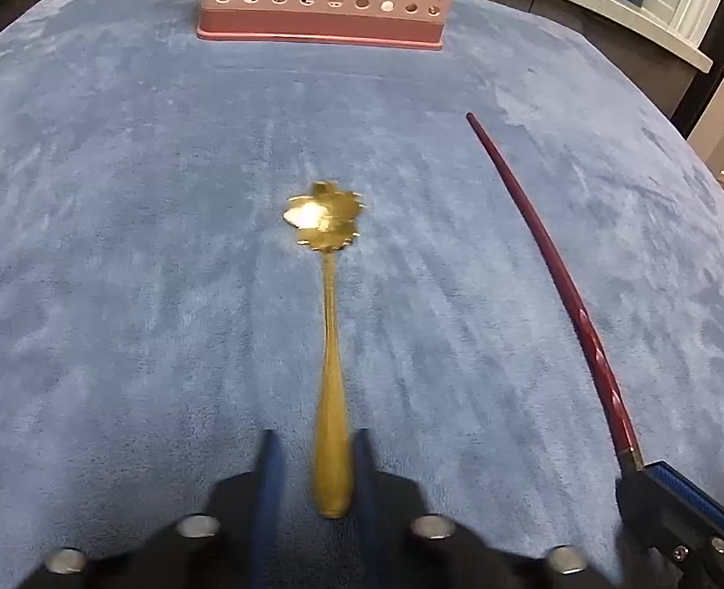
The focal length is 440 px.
- depth of the point at [111, 30]: 0.263m
- closer to viewer the point at [45, 197] vs the point at [536, 466]: the point at [536, 466]
- distance the point at [25, 183] to the point at [45, 197]: 0.020m
- depth at the point at [25, 183]: 0.161m
- distance from camera to the point at [411, 388]: 0.141m
- the point at [583, 285] distance from lens: 0.186m
